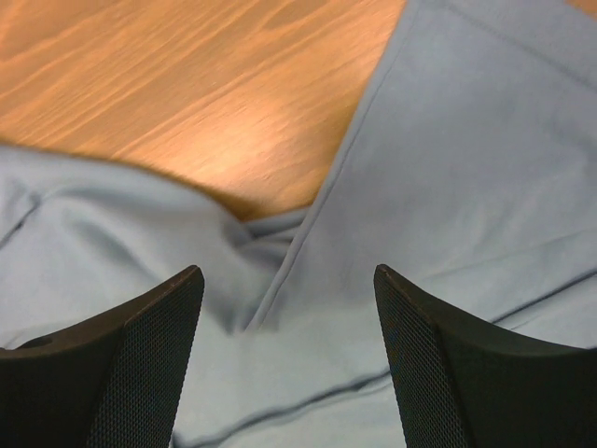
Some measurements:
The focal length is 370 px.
is it lined up with the cloth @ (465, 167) within 4 centimeters or not
Write 1 for yes and 0 for no.
0

Forward gap along the tool axis between gripper tips and the cloth, in cm?
6.7 centimeters

